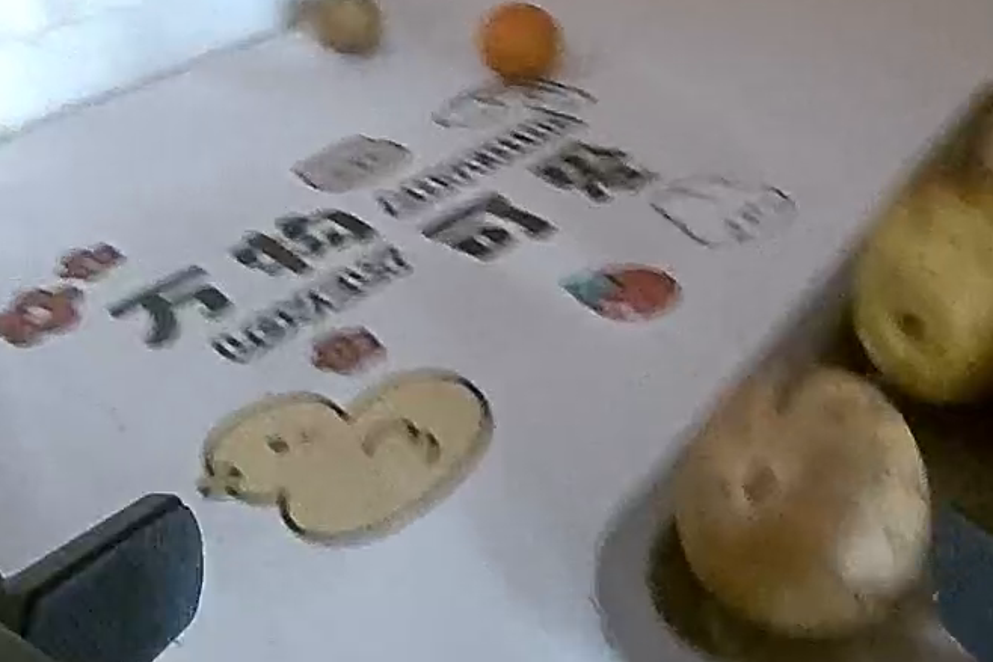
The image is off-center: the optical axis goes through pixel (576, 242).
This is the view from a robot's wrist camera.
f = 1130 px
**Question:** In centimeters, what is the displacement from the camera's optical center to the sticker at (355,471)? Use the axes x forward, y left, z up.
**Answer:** [26.0, 5.0, -5.6]

